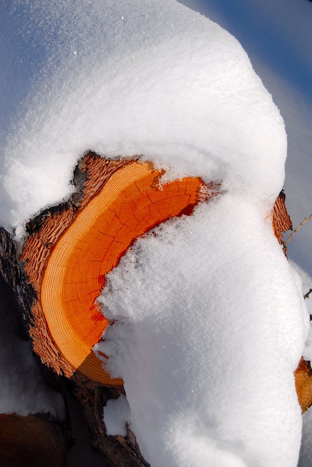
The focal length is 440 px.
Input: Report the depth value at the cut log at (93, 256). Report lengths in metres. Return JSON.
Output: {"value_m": 0.53}
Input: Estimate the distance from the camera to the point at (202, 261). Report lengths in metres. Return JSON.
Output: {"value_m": 0.54}
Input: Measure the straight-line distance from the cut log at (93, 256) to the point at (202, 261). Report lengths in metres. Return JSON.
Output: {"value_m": 0.13}
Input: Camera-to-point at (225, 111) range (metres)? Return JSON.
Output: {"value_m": 0.50}
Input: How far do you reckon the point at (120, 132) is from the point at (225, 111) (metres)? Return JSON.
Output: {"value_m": 0.12}
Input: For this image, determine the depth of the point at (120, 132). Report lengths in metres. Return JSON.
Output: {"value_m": 0.48}
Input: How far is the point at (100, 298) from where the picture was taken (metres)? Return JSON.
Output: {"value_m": 0.55}
